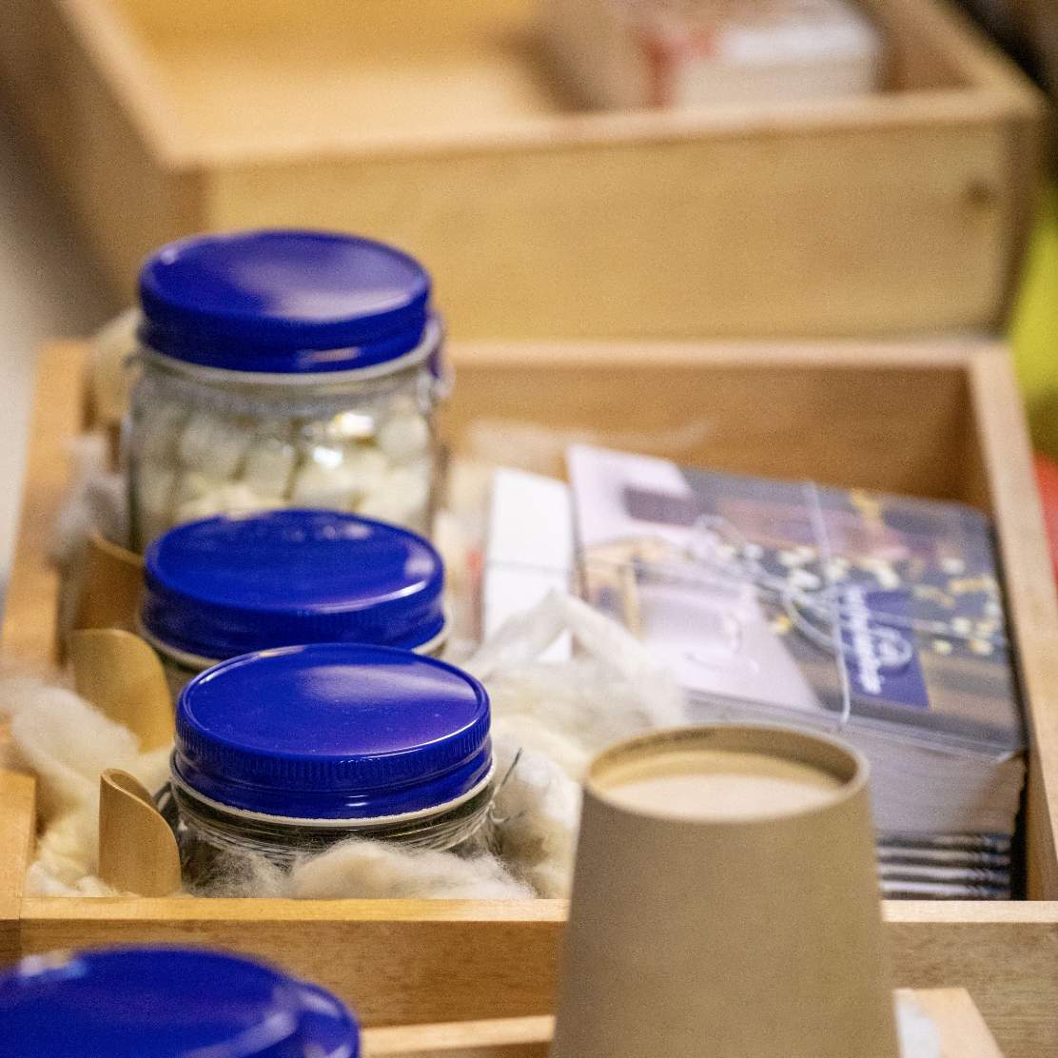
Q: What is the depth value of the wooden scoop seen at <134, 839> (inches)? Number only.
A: 19.3
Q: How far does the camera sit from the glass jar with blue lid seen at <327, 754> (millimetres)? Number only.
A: 469
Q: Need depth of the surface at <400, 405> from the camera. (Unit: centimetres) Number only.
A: 62.0
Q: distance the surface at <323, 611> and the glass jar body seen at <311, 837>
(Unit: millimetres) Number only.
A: 68
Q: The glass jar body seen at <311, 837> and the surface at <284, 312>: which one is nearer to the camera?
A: glass jar body seen at <311, 837>
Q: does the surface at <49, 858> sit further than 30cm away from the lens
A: Yes.
